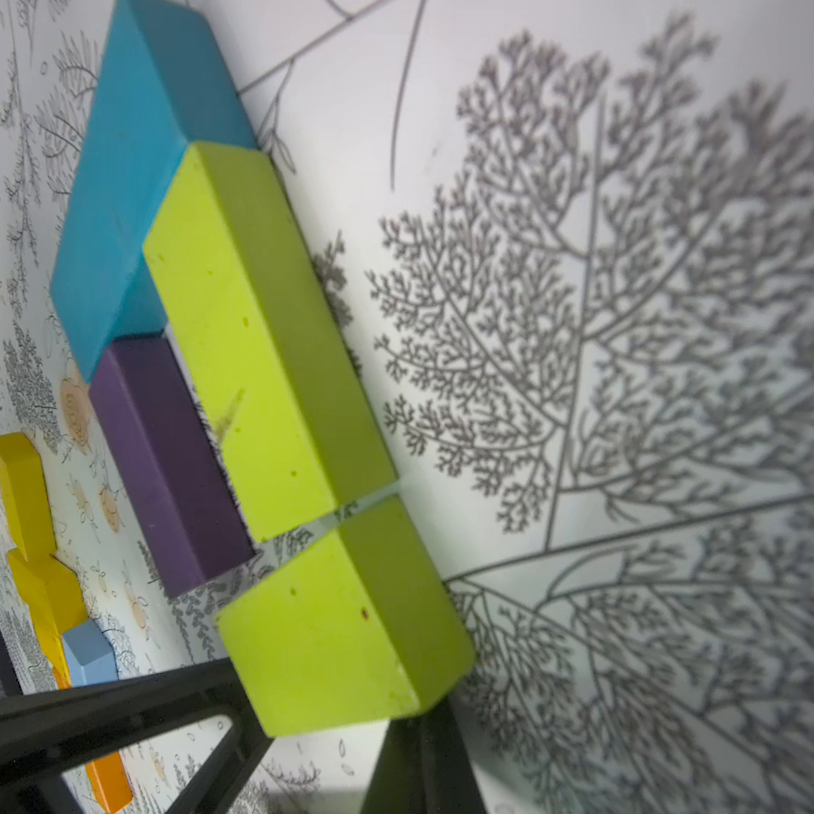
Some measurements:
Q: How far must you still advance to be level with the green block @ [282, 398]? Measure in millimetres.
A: About 5 millimetres.
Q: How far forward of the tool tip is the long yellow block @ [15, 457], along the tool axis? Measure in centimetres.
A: About 15 centimetres.
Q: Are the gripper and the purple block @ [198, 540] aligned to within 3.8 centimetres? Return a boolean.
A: False
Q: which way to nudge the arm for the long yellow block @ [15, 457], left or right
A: Left.
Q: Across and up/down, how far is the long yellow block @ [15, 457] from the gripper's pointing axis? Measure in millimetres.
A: Left by 194 millimetres / down by 28 millimetres.
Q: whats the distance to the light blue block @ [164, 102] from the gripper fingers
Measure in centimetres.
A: About 11 centimetres.
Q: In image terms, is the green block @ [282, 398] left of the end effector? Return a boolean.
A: True
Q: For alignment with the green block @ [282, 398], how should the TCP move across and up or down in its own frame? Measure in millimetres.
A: Left by 20 millimetres / up by 59 millimetres.
